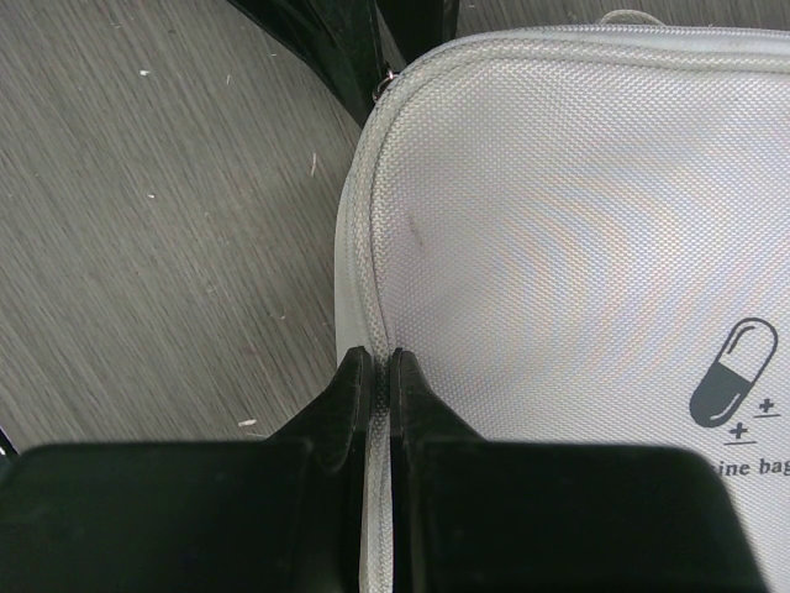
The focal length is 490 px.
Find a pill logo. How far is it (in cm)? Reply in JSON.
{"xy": [744, 357], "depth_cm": 16.6}
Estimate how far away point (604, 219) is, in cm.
14.6
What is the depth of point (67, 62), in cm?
19.1
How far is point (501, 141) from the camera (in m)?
0.134
